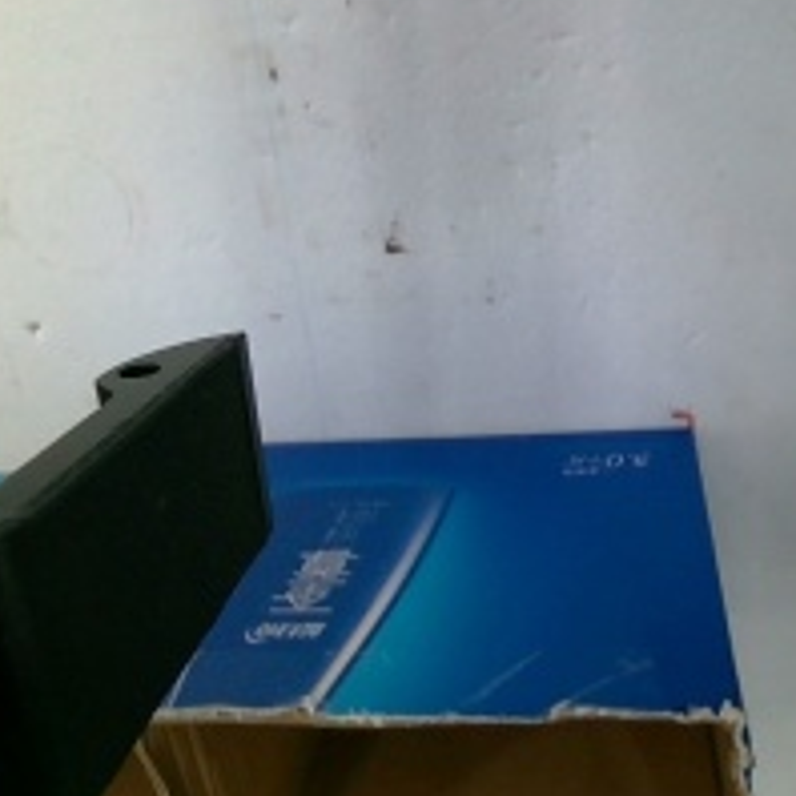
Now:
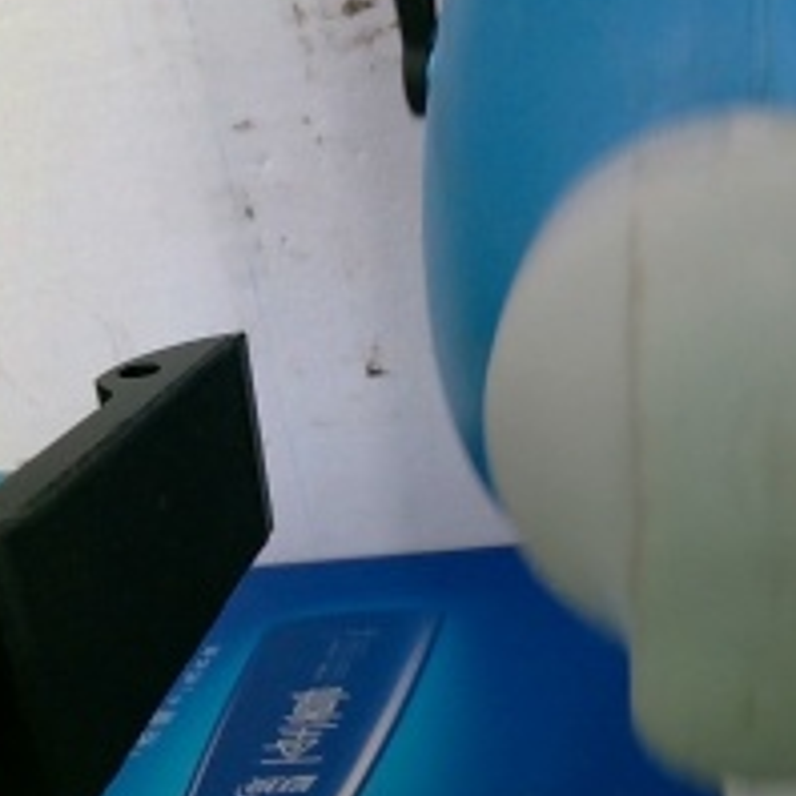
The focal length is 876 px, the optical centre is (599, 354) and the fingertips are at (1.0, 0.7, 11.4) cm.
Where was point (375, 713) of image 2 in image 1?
[385, 573]
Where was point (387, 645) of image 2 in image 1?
[397, 515]
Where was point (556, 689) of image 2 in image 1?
[569, 561]
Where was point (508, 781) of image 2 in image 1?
[521, 637]
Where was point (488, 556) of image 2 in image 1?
[502, 444]
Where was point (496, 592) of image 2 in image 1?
[511, 476]
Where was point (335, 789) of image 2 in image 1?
[345, 636]
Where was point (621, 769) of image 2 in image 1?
[632, 633]
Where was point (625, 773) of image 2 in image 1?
[636, 636]
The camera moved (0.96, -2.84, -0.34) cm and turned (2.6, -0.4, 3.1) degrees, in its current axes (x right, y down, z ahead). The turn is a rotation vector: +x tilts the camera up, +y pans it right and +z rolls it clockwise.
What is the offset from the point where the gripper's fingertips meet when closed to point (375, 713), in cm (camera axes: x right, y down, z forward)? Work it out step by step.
In image 1: (385, 573)
Lens distortion: small
With the camera's turn undone = (385, 573) rotated by (-2.6, 0.4, -3.1) degrees = (402, 627)
Shift in y = 627 − 713 = -86 px
Pixels from centre = 627 − 354 = 273 px
Depth = (focal length × move down − pixels from centre × move ahead) / shift = (876 × (-2.84) − 273 × (-0.34)) / (-86) = (-2487.84 − (-92.82)) / (-86) = -2395.02 / (-86) = 27.8 cm
Right of the camera = (x − centre x) × depth / focal length = (375 − 599) × 27.8 / 876 = -7.1 cm
Down from the camera = (y − centre y) × depth / focal length = (713 − 354) × 27.8 / 876 = 11.4 cm
Offset = (right, down, depth) − fingertips = (-7.1, 11.4, 27.8) − (1.0, 0.7, 11.4) = (-8.1, 10.7, 16.4) cm
Between the fingers? no
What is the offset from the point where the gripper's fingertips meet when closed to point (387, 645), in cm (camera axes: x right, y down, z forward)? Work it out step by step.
In image 1: (397, 515)
Lens distortion: small
With the camera's turn undone = (397, 515) rotated by (-2.6, 0.4, -3.1) degrees = (412, 567)
Shift in y = 567 − 645 = -78 px
Pixels from centre = 567 − 354 = 213 px
Depth = (focal length × move down − pixels from centre × move ahead) / shift = (876 × (-2.84) − 213 × (-0.34)) / (-78) = (-2487.84 − (-72.42)) / (-78) = -2415.42 / (-78) = 31.0 cm
Right of the camera = (x − centre x) × depth / focal length = (387 − 599) × 31.0 / 876 = -7.5 cm
Down from the camera = (y − centre y) × depth / focal length = (645 − 354) × 31.0 / 876 = 10.3 cm
Offset = (right, down, depth) − fingertips = (-7.5, 10.3, 31.0) − (1.0, 0.7, 11.4) = (-8.5, 9.6, 19.6) cm
Between the fingers? no
